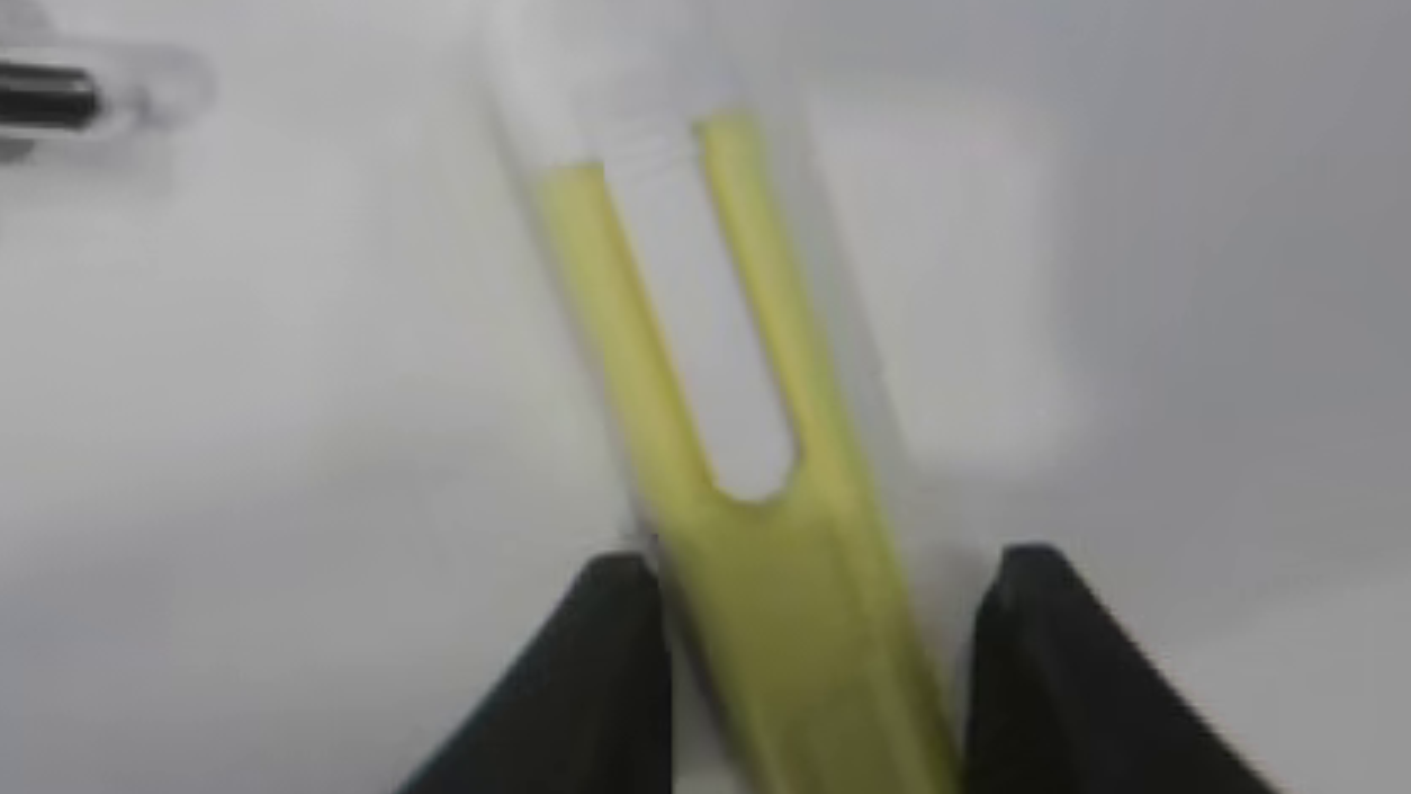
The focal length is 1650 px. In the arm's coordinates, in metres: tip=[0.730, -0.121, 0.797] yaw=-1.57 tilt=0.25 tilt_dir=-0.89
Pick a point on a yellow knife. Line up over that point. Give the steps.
Yellow knife: pixel (771, 626)
Where the gripper would land: (811, 602)
Gap right in the picture ≈ -0.004 m
Gap up in the picture ≈ 0.000 m
Picture right, in the arm's axes = (cos(yaw), sin(yaw)) = (cos(-1.57), sin(-1.57)) = (0.001, -1.000)
Picture up, in the arm's axes = (-sin(yaw), cos(yaw)) = (1.000, 0.001)
Move = gap right × picture right + gap up × picture up = -0.004 × (0.001, -1.000) + 0.000 × (1.000, 0.001) = (0.000, 0.004) m
New position = tip + move = (0.730, -0.121) + (0.000, 0.004) = (0.730, -0.117) m
Distance to move = √(0.000² + 0.004²) = 0.004 m
Lined up to begin with (within 0.02 m)? 0.004 < 0.02, so yes
